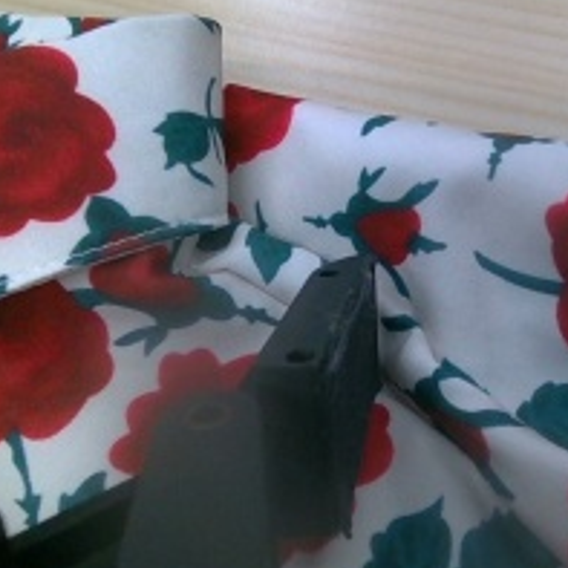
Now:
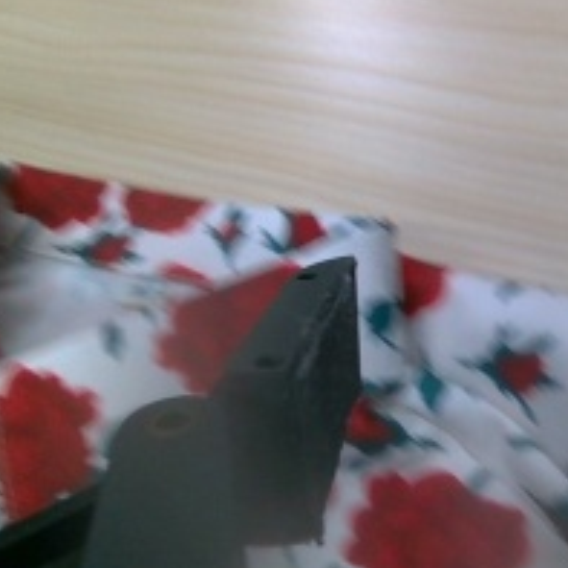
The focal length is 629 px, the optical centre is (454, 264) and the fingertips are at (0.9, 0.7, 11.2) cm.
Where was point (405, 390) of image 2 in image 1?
[229, 249]
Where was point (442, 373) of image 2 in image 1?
[281, 232]
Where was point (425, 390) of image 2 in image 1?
[258, 252]
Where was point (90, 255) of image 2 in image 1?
out of view
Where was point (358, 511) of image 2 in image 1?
[142, 398]
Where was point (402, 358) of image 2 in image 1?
[222, 204]
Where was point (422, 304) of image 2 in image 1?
[256, 140]
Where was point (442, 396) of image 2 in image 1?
[282, 261]
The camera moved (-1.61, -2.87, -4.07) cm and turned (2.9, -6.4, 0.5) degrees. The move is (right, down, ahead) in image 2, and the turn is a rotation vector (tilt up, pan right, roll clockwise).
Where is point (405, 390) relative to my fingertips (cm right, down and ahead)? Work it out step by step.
Match in image 1: (229, 249)
Lens distortion: small
With the camera's turn undone = (229, 249) rotated by (-2.9, 6.4, -0.5) degrees = (306, 282)
Parallax in y = 282 - 390 = -108 px
Pixels from centre = 282 - 264 = 18 px
Depth = (focal length * move down - pixels from centre * move ahead) / parallax = (629 * (-2.87) - 18 * (-4.07)) / (-108) = (-1805.23 - (-73.26)) / (-108) = -1731.97 / (-108) = 16.0 cm
Right of the camera = (x - centre x) * depth / focal length = (405 - 454) * 16.0 / 629 = -1.2 cm
Down from the camera = (y - centre y) * depth / focal length = (390 - 264) * 16.0 / 629 = 3.2 cm
From the fingertips = (right, down, depth) - fingertips = (-1.2, 3.2, 16.0) - (0.9, 0.7, 11.2) = (-2.1, 2.5, 4.8) cm
Is that point where the fingertips would close? no
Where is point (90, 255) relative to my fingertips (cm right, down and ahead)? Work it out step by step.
Match in image 1: out of view, so can't triangulate
Depth: about 19.2 cm
Right of the camera = (x - centre x) * depth / focal length = (90 - 454) * 19.2 / 629 = -11.1 cm
Down from the camera = (y - centre y) * depth / focal length = (255 - 264) * 19.2 / 629 = -0.3 cm
From the fingertips = (right, down, depth) - fingertips = (-11.1, -0.3, 19.2) - (0.9, 0.7, 11.2) = (-12.0, -1.0, 8.0) cm
Is that point where the fingertips would close? no
